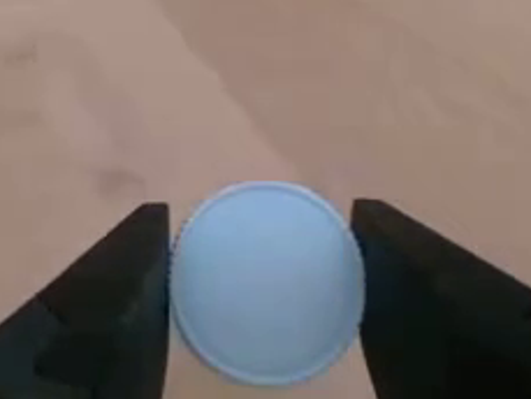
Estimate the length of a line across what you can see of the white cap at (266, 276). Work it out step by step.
Real span ≈ 2.4 cm
Edge pixels: (266, 182), (266, 383)
Span in pixels = 383 - 182 = 201 px
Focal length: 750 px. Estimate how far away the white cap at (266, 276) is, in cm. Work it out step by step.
Distance from the camera = focal length * real span / span in pixels = 750 * 2.4 / 201 = 9.0 cm
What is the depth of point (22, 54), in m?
0.220
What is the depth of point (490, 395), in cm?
6.4
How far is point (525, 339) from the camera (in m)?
0.064
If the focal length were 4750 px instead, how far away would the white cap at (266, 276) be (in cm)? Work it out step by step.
Distance from the camera = focal length * real span / span in pixels = 4750 * 2.4 / 201 = 56.7 cm
